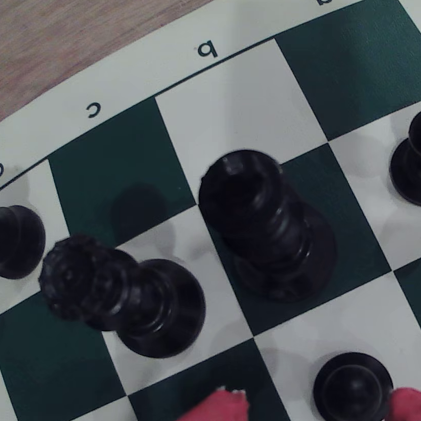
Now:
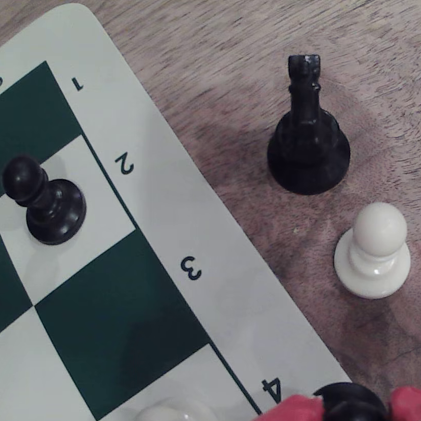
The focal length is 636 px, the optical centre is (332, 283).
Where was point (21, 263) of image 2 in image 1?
[377, 219]
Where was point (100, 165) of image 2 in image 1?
out of view
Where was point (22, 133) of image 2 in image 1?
[372, 67]
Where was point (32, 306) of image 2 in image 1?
[391, 271]
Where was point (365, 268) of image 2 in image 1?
out of view
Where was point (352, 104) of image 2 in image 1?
out of view
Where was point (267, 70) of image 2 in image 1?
out of view
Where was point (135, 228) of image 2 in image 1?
out of view
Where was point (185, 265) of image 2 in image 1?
out of view
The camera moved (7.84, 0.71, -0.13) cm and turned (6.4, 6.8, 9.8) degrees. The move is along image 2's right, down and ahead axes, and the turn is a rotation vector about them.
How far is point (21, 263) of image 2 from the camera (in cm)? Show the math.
Same point in image 1: (377, 219)
Lens distortion: too large to triangulate
Estimated depth ≈ 15.7 cm
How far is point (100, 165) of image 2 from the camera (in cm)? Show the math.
Same point in image 1: out of view, so can't triangulate
Estimated depth ≈ 16.5 cm
